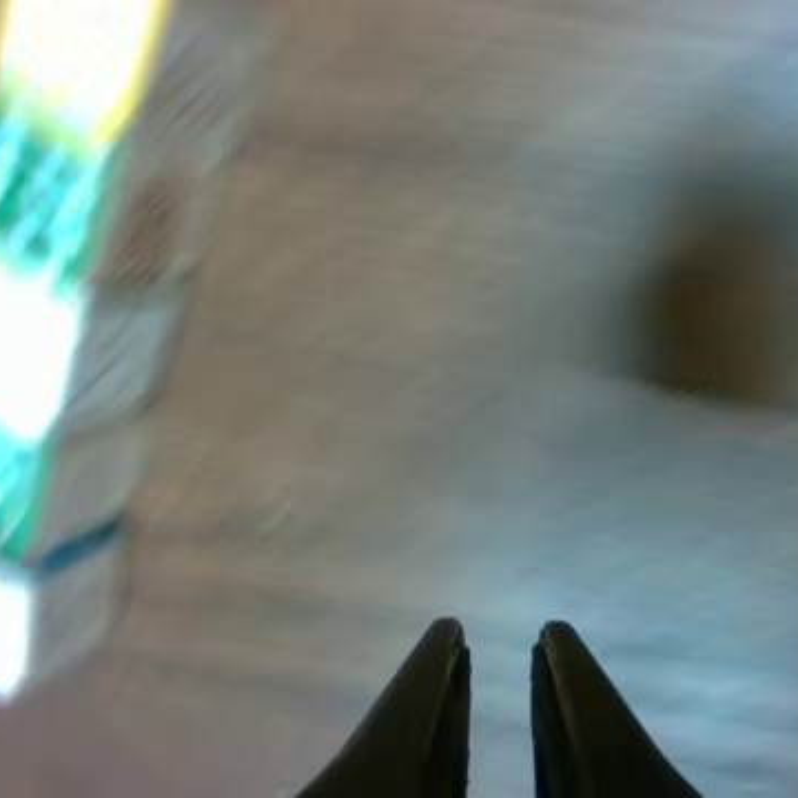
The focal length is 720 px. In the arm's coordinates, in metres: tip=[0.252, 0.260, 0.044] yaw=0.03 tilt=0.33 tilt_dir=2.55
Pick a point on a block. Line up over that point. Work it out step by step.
Block: at (12, 619)
Going straight down, the gripper lands at: (570, 509)
Error right in the image ≈ -0.122 m
Error up in the image ≈ -0.030 m
Image right, in the arm's axes = (cos(yaw), sin(yaw)) = (cos(0.03), sin(0.03)) = (1.000, 0.030)
Image up, in the arm's axes = (-sin(yaw), cos(yaw)) = (-0.030, 1.000)
Move = error right × image right + error up × image up = -0.122 × (1.000, 0.030) + (-0.030) × (-0.030, 1.000) = (-0.121, -0.034) m
Goal = tip + move = (0.252, 0.260) + (-0.121, -0.034) = (0.131, 0.226) m
Length of the move = √((-0.121)² + (-0.034)²) = 0.126 m
Lined up already (within 0.02 m)? 0.126 ≥ 0.02, so no
